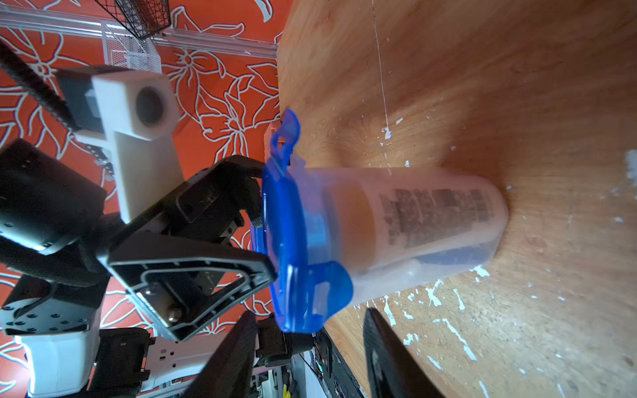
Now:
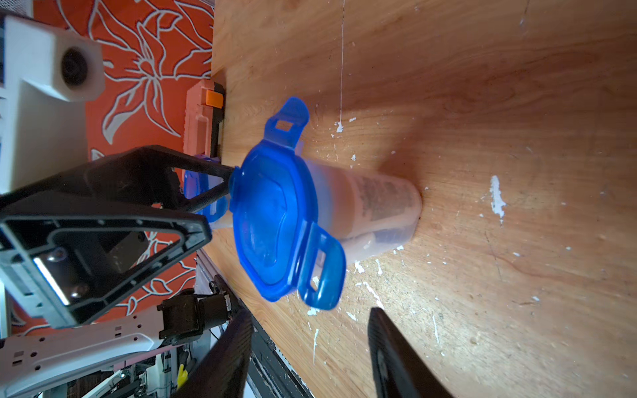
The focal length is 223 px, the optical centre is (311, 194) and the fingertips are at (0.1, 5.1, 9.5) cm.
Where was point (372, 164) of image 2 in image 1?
[429, 167]
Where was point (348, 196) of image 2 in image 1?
[365, 220]
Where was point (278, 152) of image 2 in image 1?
[275, 179]
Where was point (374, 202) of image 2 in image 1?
[411, 224]
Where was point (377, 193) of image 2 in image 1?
[418, 210]
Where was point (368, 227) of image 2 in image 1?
[404, 254]
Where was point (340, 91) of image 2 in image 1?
[382, 94]
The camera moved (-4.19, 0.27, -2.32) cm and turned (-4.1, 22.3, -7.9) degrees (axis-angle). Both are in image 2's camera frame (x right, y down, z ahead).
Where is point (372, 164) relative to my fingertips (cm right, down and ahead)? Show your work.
Match in image 1: (429, 167)
Lens distortion: small
With the camera's turn undone = (429, 167) rotated by (4.1, -22.3, 7.9) degrees = (337, 164)
Disparity in x = 337 - 372 = -35 px
Pixels from centre = 337 - 311 = 26 px
Depth = (focal length · move right - pixels from centre · move ahead) / disparity = (223 · (-4.19) - 26 · (-2.32)) / (-35) = (-934.37 - (-60.32)) / (-35) = -874.05 / (-35) = 25.0 cm
Right of the camera ≈ 6.8 cm
Down from the camera ≈ -3.1 cm
Offset = (right, down, depth) - fingertips = (6.8, -3.1, 25.0) - (0.1, 5.1, 9.5) = (6.7, -8.2, 15.5) cm
Is that point where the fingertips would close? no
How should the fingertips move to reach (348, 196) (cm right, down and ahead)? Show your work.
Match in image 1: (365, 220)
Lens distortion: small
With the camera's turn undone = (365, 220) rotated by (4.1, -22.3, 7.9) degrees = (274, 205)
Disparity in x = 274 - 348 = -74 px
Pixels from centre = 274 - 311 = -37 px
Depth = (focal length · move right - pixels from centre · move ahead) / disparity = (223 · (-4.19) - (-37) · (-2.32)) / (-74) = (-934.37 - 85.84) / (-74) = -1020.21 / (-74) = 13.8 cm
Right of the camera = (x - centre x) · depth / focal length = (348 - 311) · 13.8 / 223 = 2.3 cm
Down from the camera = (y - centre y) · depth / focal length = (196 - 194) · 13.8 / 223 = 0.1 cm
Offset = (right, down, depth) - fingertips = (2.3, 0.1, 13.8) - (0.1, 5.1, 9.5) = (2.2, -5.0, 4.3) cm
Is that point where the fingertips would close? no
